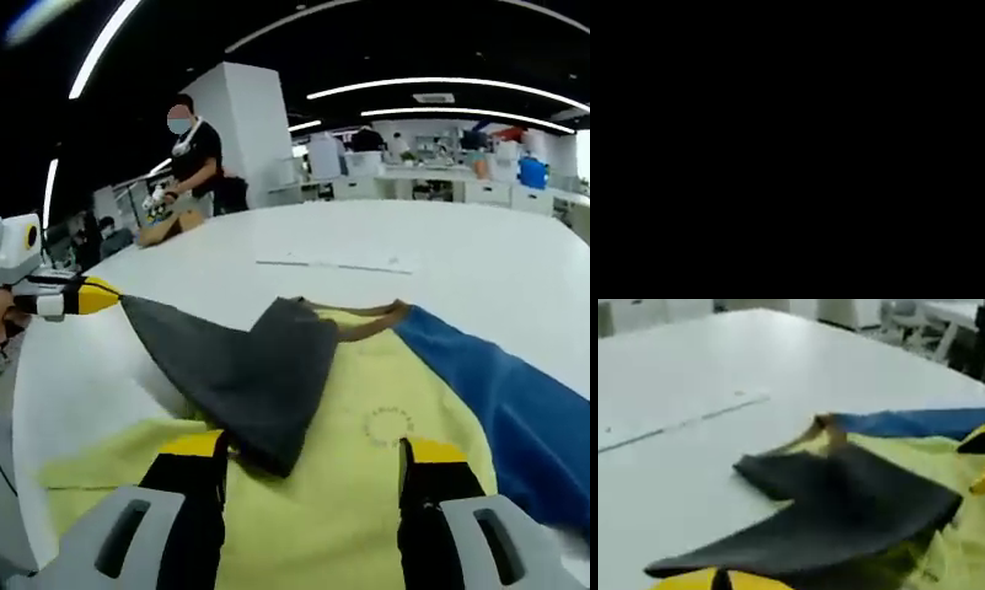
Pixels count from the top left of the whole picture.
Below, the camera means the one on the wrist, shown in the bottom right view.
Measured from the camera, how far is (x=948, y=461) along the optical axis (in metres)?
0.351

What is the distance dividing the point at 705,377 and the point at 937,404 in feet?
1.307

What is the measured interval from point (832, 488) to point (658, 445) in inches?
8.12

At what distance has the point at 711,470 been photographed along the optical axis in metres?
0.320

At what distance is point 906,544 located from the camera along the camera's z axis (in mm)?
246

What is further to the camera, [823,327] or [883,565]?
[823,327]

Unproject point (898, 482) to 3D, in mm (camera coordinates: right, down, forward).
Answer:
(100, 34, 281)

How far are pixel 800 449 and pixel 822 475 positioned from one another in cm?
5.2

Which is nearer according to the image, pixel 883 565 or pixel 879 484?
pixel 883 565

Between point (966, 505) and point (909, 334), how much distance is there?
2913 mm

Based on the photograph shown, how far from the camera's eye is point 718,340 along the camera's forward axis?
717 millimetres

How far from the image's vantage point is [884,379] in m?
0.563

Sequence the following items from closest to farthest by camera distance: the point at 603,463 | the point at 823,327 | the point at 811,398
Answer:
1. the point at 603,463
2. the point at 811,398
3. the point at 823,327

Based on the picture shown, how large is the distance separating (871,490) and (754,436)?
163mm

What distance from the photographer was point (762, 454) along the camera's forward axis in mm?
345

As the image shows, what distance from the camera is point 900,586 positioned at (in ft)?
0.710

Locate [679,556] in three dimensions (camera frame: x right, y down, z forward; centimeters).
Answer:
(-7.9, 8.3, 21.2)

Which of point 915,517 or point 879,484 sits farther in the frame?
point 879,484

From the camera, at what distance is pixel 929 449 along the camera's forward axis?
14.36 inches

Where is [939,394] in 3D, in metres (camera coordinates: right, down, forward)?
(0.272, -0.087, 0.530)

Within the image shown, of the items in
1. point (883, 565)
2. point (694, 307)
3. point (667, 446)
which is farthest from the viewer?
point (694, 307)

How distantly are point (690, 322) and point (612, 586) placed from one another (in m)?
0.877

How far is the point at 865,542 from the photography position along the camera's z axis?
0.738ft
